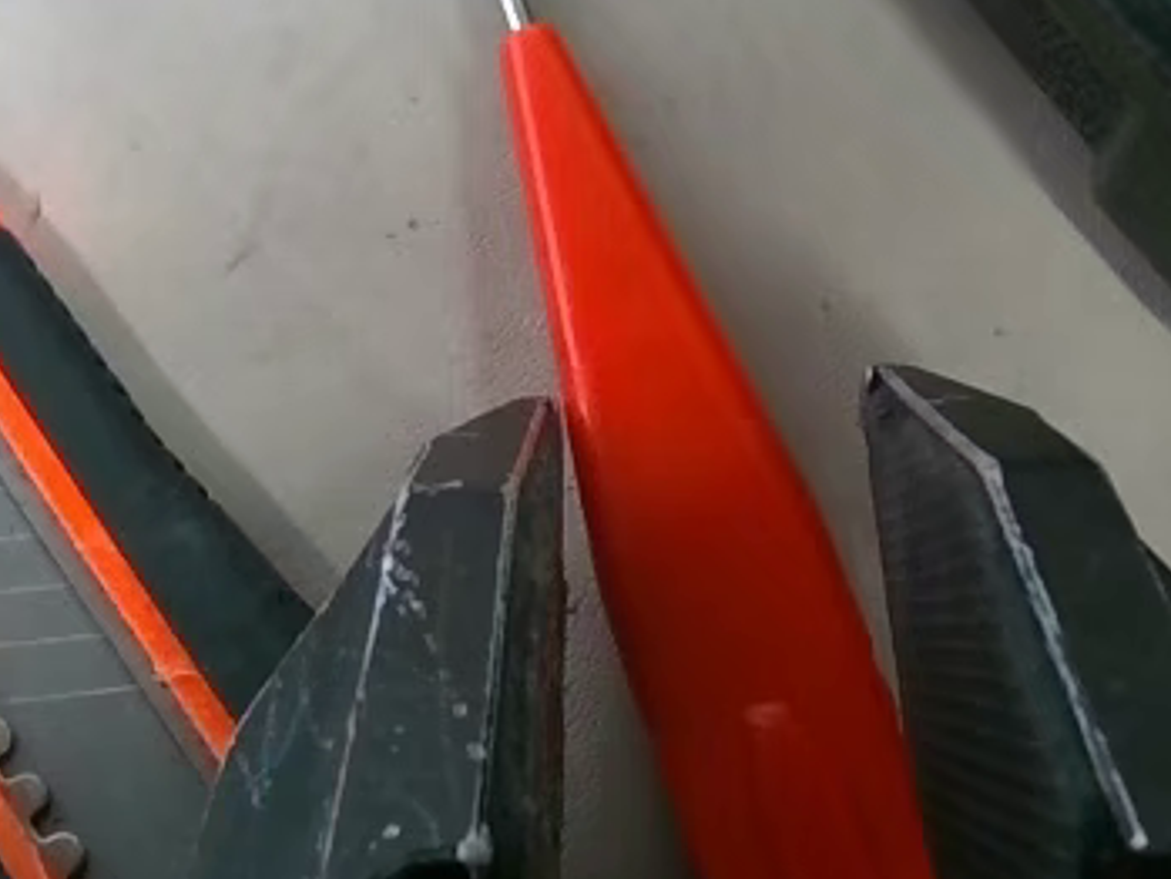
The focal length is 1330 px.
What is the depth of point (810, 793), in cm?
8.5
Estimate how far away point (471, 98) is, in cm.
12.0
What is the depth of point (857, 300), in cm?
11.2
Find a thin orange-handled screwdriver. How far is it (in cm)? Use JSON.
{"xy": [770, 709], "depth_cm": 8.7}
